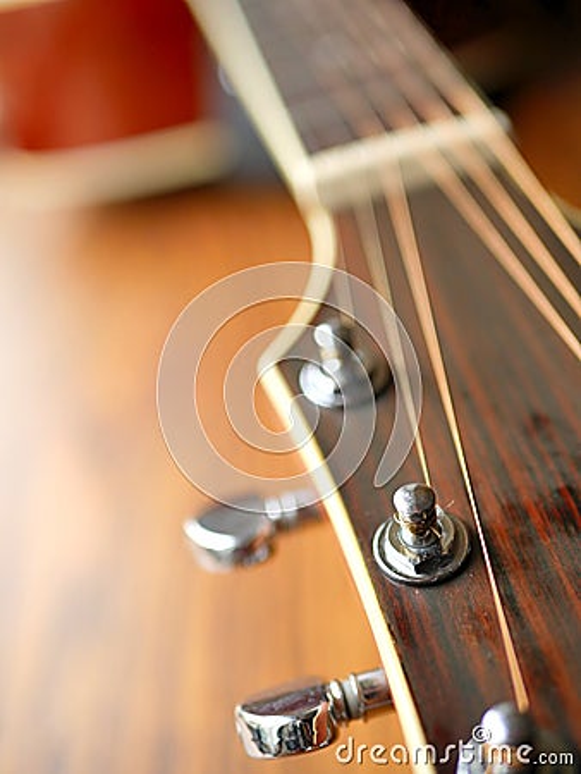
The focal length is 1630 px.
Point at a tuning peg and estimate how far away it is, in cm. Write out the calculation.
Pixel: (308, 714)
Opposite edges: (241, 738), (387, 687)
Span in pixels = √((387 − 241)² + (738 − 687)²) = 155 px
Actual span ≈ 2.9 cm
Depth = focal length × actual span ÷ span in pixels = 1630 × 2.9 ÷ 155 = 30.5 cm
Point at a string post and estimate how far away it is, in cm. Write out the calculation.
Pixel: (420, 539)
Opposite edges: (408, 484), (430, 583)
Span in pixels = √((430 − 408)² + (583 − 484)²) = 101 px
Actual span ≈ 1.9 cm
Depth = focal length × actual span ÷ span in pixels = 1630 × 1.9 ÷ 101 = 30.7 cm
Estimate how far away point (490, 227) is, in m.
0.391
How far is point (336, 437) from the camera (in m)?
0.340
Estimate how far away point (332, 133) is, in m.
0.452
